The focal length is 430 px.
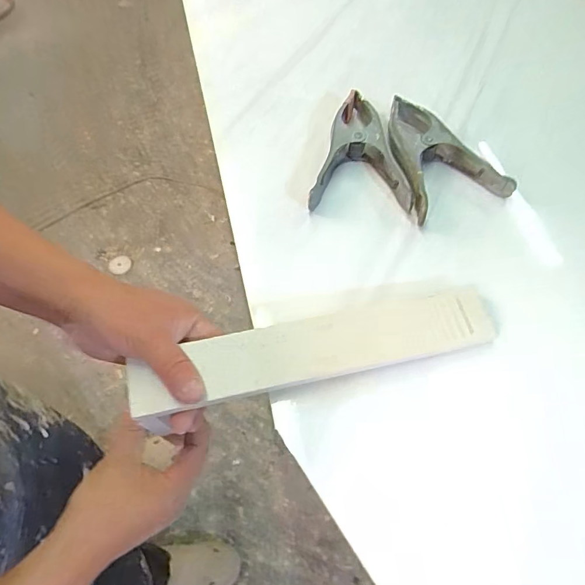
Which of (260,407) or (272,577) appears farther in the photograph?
(260,407)

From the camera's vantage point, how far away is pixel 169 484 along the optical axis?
345mm

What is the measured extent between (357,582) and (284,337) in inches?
37.85

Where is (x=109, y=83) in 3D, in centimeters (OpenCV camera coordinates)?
(-85.7, -98.0, 200.8)

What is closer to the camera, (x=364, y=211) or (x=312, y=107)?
(x=364, y=211)

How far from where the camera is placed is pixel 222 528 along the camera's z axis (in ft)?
3.555

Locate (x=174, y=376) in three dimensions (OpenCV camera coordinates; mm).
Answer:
(-86, 61, 313)

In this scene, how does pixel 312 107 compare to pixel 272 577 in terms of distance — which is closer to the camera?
pixel 312 107

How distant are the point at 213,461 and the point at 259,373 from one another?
0.948m

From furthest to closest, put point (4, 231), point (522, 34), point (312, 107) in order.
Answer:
point (522, 34), point (312, 107), point (4, 231)

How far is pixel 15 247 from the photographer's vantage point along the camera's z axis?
31.9cm

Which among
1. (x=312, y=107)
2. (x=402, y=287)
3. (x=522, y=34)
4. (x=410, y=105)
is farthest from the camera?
(x=522, y=34)

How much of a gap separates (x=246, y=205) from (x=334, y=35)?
34.1 centimetres

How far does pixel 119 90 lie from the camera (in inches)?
76.51

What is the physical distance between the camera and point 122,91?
1.933 metres

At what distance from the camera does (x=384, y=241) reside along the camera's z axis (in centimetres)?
42.7

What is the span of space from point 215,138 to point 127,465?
1.181 ft

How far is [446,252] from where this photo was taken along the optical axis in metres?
0.411

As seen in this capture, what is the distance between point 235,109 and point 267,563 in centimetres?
102.3

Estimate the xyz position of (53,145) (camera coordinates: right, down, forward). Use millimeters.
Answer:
(-1074, -662, 1925)

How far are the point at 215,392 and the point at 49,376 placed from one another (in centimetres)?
121.7

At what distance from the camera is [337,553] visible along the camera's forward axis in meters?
1.054

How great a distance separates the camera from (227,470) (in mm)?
1160
